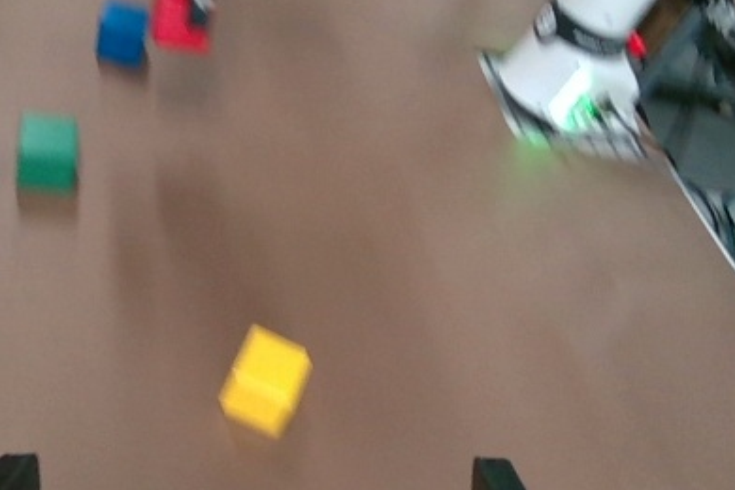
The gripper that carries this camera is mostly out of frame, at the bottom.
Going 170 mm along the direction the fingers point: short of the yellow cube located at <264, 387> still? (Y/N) Y
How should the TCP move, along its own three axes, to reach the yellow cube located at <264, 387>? left 22 mm, down 122 mm, forward 396 mm
